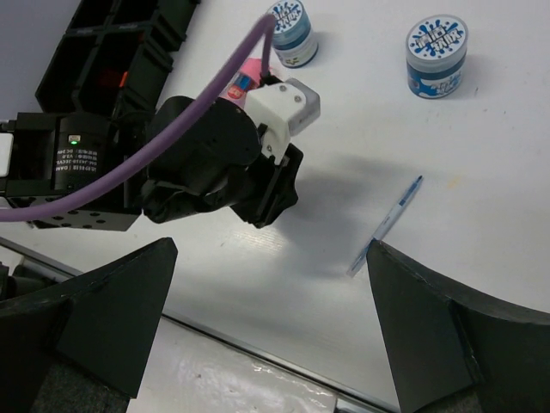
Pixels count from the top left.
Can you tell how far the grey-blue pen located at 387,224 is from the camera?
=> The distance from the camera to the grey-blue pen located at 387,224 comes out to 393 millimetres.
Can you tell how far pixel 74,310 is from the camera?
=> The distance from the camera to pixel 74,310 comes out to 79 millimetres.
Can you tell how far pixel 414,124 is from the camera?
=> The distance from the camera to pixel 414,124 comes out to 419 millimetres.
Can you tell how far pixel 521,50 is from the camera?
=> The distance from the camera to pixel 521,50 comes out to 397 millimetres.
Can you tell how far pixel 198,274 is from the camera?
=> The distance from the camera to pixel 198,274 comes out to 472 millimetres.
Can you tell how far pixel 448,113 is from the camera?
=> The distance from the camera to pixel 448,113 comes out to 407 millimetres.
